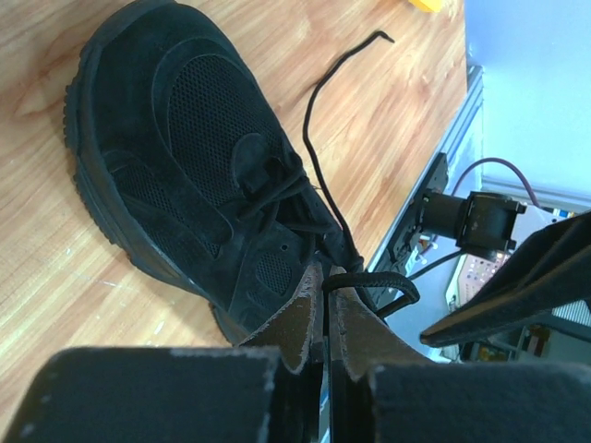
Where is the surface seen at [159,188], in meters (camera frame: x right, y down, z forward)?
(-0.061, -0.015, 0.187)

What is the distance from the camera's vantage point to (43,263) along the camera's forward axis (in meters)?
0.206

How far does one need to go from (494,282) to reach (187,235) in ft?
0.471

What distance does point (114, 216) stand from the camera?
0.669ft

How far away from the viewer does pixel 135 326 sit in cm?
25.6

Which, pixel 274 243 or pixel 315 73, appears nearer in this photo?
pixel 274 243

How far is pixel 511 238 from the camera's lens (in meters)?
0.488

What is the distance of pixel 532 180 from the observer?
83.4 cm

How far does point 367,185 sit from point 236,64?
0.940 ft

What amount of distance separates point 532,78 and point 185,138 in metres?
0.706

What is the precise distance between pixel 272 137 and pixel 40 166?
0.109 m

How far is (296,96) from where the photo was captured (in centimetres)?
32.2

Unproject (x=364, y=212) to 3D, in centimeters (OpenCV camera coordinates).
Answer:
(8.1, -1.0, 46.4)

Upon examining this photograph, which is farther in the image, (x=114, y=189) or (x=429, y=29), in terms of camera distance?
(x=429, y=29)

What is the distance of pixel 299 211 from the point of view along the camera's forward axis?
219mm

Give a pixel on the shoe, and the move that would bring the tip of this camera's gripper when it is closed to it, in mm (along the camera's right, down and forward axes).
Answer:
(181, 149), offset (-62, -51, 32)

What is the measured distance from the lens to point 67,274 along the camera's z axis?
216 millimetres

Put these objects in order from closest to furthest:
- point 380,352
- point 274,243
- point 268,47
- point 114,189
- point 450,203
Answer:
point 380,352
point 114,189
point 274,243
point 268,47
point 450,203
